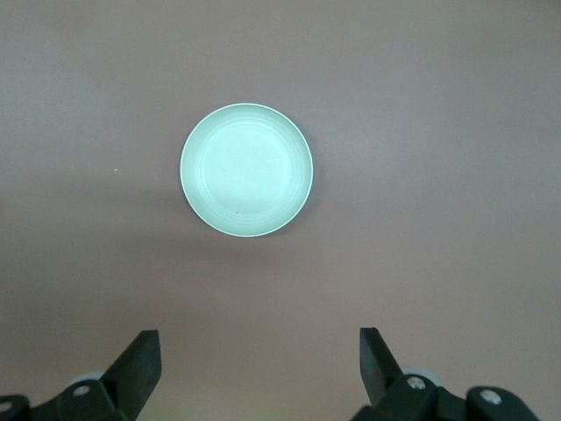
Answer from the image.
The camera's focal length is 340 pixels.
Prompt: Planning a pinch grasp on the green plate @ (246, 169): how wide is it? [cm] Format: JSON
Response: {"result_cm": 22.8}

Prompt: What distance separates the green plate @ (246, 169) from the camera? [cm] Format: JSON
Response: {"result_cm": 59.4}

